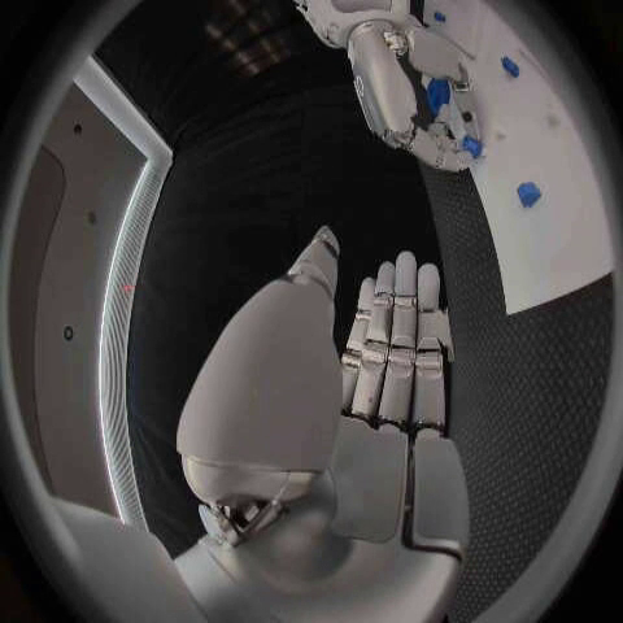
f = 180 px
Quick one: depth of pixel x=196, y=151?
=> That's 40.5 inches.
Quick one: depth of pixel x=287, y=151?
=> That's 32.6 inches.
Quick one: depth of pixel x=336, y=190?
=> That's 28.7 inches.
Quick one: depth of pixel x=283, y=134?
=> That's 33.7 inches.
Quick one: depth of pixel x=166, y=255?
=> That's 35.8 inches.
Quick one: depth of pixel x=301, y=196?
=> That's 30.2 inches.
